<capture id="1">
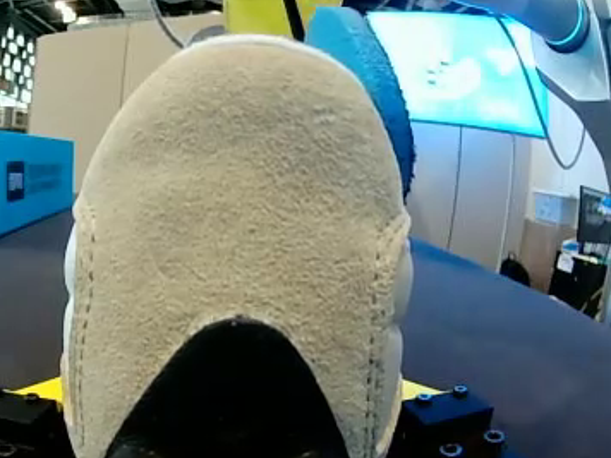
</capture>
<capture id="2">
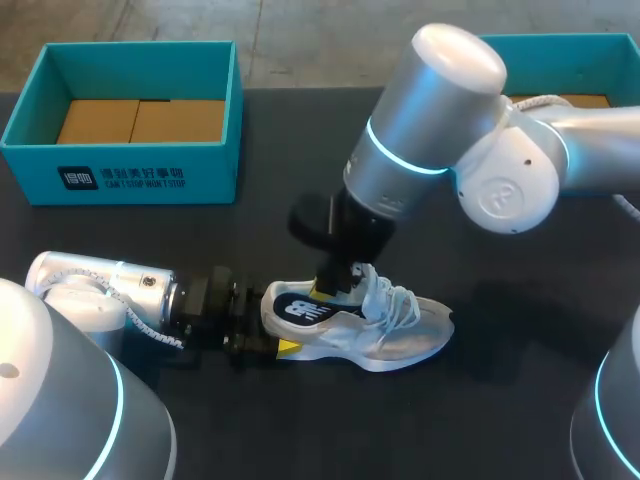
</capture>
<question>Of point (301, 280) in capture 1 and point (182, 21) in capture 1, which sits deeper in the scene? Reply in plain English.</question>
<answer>Point (182, 21) in capture 1 is the farther one.</answer>
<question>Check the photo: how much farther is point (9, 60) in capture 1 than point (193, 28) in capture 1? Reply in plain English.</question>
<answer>My estimate is 1.80m.</answer>
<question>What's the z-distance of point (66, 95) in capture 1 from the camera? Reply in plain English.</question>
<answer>Around 2.08m.</answer>
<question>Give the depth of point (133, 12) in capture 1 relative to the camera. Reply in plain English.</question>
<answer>Maybe 4.18m.</answer>
